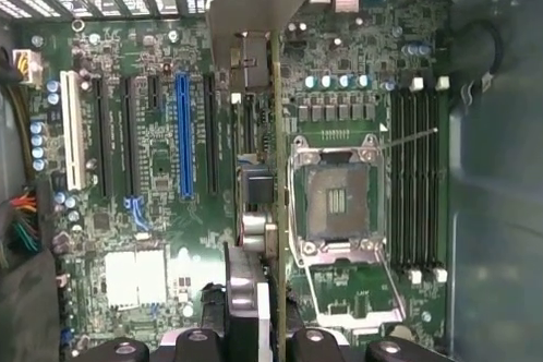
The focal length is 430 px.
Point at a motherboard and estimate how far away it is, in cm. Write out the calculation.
Pixel: (146, 143)
Endpoints: (50, 179), (444, 169)
Span in the image = √((444 − 50)² + (179 − 169)²) = 394 px
Real span ≈ 30.4 cm
Depth = focal length × real span / span in the image = 430 × 30.4 / 394 = 33.2 cm
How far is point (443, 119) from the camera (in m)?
0.334
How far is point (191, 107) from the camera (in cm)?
32.4
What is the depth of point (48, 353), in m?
0.293
